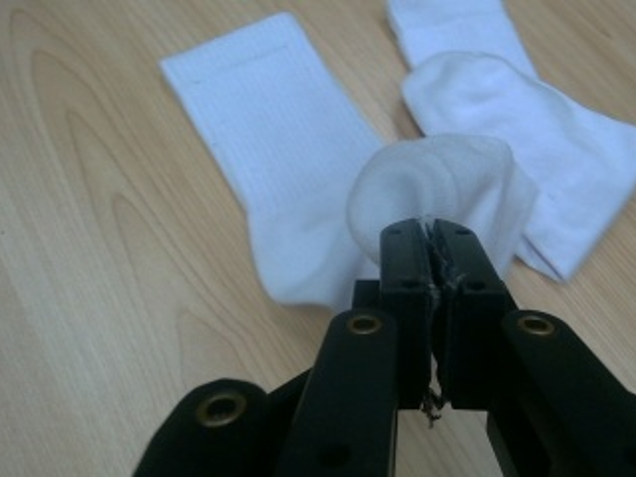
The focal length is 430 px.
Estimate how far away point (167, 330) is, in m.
0.17
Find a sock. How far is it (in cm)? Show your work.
Position in the image: (293, 142)
Endpoints: (235, 193), (370, 130)
Span in pixels = √((370 - 235)² + (193 - 130)²) = 149 px
True span ≈ 7.1 cm
Depth = focal length · true span / span in pixels = 430 · 7.1 / 149 = 20.5 cm
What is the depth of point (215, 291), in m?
0.17
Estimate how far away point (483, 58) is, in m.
0.20
